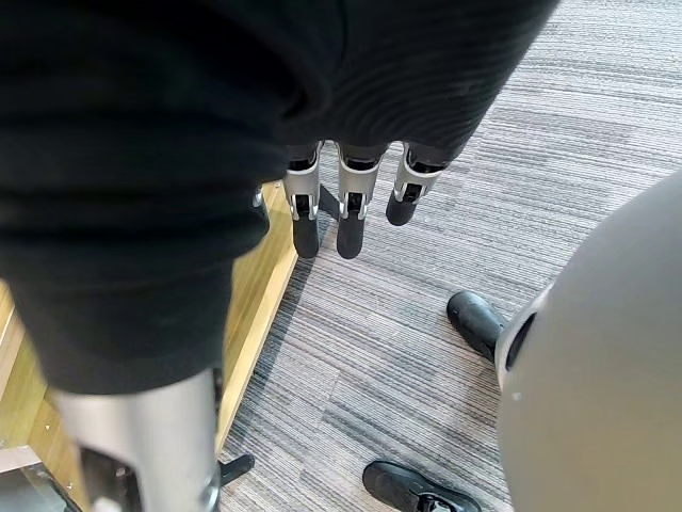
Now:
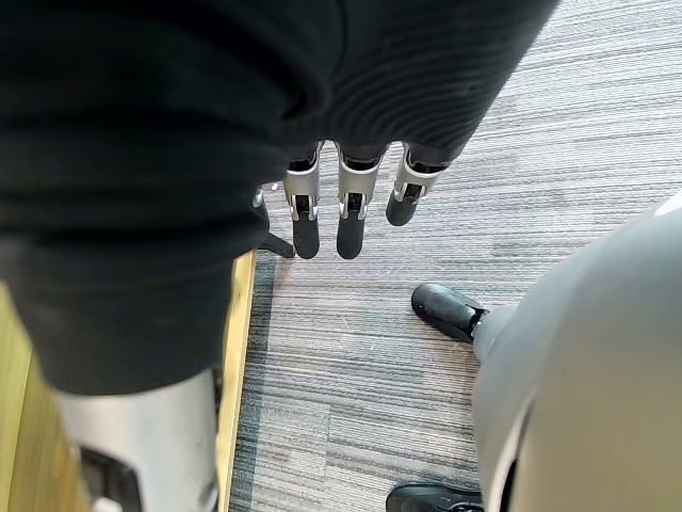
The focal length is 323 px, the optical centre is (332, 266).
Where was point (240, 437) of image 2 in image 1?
[254, 371]
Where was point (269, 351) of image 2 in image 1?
[299, 305]
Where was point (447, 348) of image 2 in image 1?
[467, 358]
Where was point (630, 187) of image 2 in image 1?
out of view
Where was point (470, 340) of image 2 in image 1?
[491, 358]
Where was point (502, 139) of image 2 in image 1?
[600, 170]
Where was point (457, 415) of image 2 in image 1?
[454, 420]
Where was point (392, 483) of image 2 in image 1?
[375, 456]
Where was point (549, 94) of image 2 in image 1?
[667, 138]
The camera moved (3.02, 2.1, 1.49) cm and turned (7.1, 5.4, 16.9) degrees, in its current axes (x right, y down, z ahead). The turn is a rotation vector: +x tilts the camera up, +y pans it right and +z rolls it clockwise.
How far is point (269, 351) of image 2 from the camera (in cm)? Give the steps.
Match in image 1: (299, 305)
Lens distortion: small
Corrected for the turn = (299, 305) rotated by (-7.1, -5.4, -16.9) degrees = (286, 360)
Shift in x = 286 - 269 = 17 px
Pixels from centre = 286 - 332 = -46 px
Depth = (focal length · move right - pixels from centre · move ahead) / shift = (323 · 3.02 - (-46) · 1.49) / 17 = (975.46 - (-68.54)) / 17 = 1044 / 17 = 61.4 cm
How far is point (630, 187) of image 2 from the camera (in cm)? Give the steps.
Match in image 1: out of view, so can't triangulate
Depth by eye ≈ 46.0 cm
